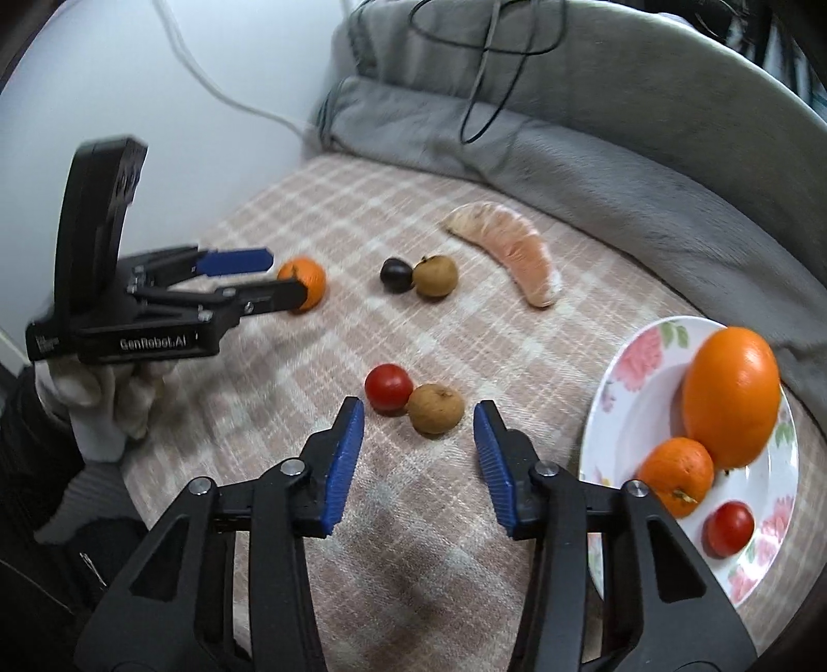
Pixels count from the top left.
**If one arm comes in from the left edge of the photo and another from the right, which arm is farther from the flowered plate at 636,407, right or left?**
left

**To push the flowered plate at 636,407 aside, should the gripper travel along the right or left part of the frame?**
right

